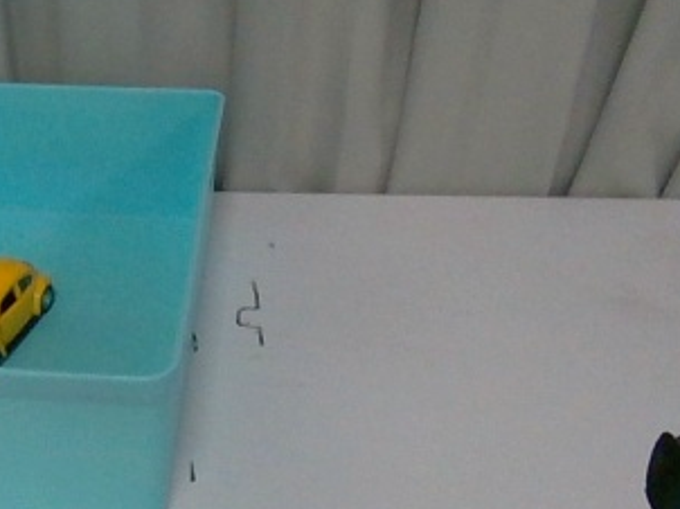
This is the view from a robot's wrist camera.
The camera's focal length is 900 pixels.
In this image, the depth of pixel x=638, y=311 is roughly 62.2 centimetres.
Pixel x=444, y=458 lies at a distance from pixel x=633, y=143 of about 33.5 centimetres.
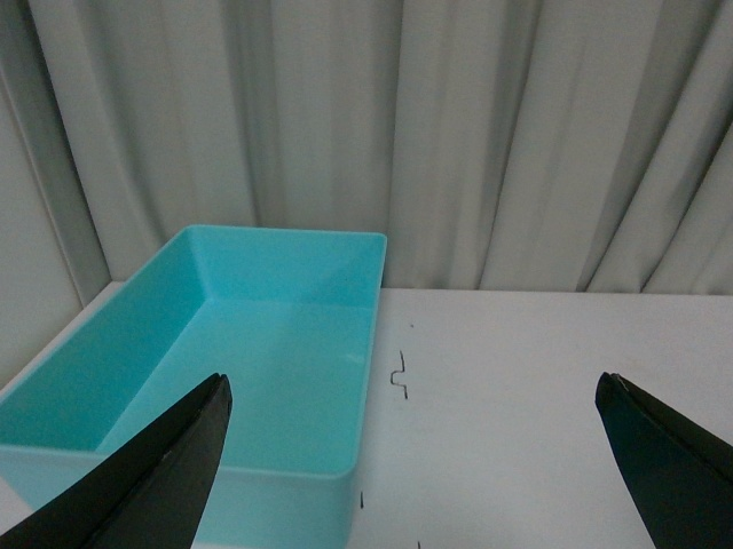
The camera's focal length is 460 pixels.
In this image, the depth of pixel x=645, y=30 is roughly 40.7 centimetres.
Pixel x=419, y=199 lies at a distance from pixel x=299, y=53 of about 18.9 centimetres.
